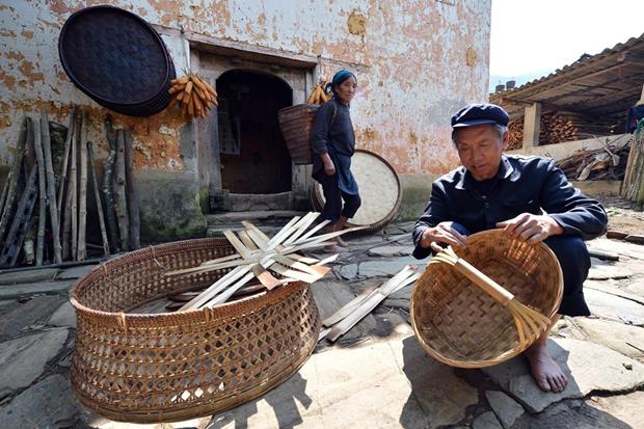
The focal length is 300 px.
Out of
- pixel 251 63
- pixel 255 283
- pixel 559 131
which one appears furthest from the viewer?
pixel 559 131

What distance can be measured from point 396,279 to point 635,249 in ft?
9.21

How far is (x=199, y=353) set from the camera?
43.3 inches

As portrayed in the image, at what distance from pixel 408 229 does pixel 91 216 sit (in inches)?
152

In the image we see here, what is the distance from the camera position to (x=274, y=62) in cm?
408

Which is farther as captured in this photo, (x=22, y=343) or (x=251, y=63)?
(x=251, y=63)

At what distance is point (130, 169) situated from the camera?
3.22 metres

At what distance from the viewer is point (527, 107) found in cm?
988

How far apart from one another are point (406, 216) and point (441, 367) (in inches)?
151

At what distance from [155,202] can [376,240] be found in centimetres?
260

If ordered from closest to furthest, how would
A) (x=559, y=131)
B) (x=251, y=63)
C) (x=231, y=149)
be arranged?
(x=251, y=63) → (x=231, y=149) → (x=559, y=131)

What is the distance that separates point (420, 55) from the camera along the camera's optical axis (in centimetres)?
477

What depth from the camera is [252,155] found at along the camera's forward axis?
7.78 meters

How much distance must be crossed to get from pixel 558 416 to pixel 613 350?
2.03 feet

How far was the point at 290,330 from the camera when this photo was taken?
132 cm

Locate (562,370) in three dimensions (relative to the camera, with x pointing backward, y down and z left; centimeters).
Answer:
(-124, 65, -100)

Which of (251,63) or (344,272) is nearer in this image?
(344,272)

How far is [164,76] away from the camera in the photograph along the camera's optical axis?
9.78ft

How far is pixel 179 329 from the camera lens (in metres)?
1.07

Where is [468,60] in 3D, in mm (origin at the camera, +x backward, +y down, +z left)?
(-5141, -2653, -2537)

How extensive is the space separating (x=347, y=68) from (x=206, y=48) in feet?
6.30

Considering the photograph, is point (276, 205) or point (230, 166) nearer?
point (276, 205)

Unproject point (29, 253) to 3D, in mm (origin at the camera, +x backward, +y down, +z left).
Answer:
(-2736, 363, 2686)
